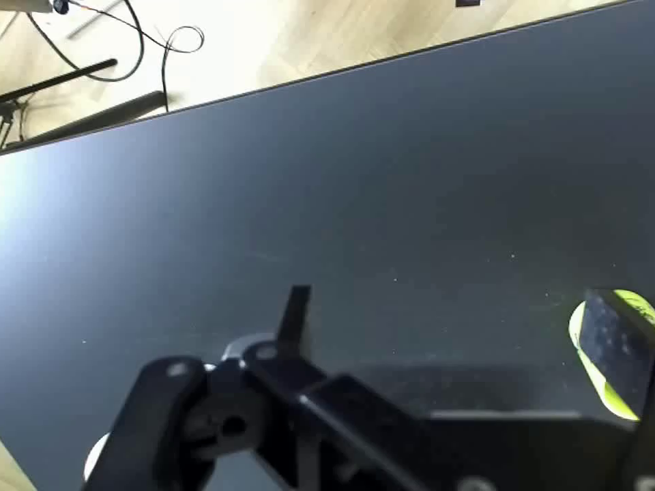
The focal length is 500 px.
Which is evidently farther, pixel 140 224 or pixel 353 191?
pixel 140 224

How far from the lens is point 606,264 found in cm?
48.5

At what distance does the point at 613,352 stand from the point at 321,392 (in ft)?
0.30

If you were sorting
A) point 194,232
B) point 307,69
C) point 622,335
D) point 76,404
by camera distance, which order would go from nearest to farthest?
point 622,335 → point 194,232 → point 76,404 → point 307,69

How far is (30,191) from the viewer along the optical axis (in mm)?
529

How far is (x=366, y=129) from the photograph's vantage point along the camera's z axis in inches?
18.04

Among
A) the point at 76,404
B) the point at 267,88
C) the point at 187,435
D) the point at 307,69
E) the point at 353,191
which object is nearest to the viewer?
the point at 187,435

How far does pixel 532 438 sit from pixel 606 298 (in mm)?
72

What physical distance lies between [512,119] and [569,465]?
1.328 feet

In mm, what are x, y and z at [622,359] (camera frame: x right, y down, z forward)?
(81, 31, 132)

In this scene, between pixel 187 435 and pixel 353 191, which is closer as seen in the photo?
pixel 187 435

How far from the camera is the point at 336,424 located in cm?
8.6

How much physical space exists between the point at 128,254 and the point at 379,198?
27.5 cm

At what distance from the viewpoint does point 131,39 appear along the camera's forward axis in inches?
50.96

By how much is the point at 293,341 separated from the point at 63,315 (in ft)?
1.83

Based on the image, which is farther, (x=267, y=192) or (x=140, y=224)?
(x=140, y=224)

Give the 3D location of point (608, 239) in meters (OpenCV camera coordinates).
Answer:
(0.275, -0.006, 0.474)

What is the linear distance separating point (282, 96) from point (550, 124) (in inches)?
9.48

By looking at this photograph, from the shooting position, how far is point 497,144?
1.472 ft

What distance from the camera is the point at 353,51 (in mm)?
1256

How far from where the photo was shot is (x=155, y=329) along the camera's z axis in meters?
0.59

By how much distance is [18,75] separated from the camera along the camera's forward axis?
1.39m

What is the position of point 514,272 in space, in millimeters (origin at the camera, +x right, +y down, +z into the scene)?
(191, 28, 501)
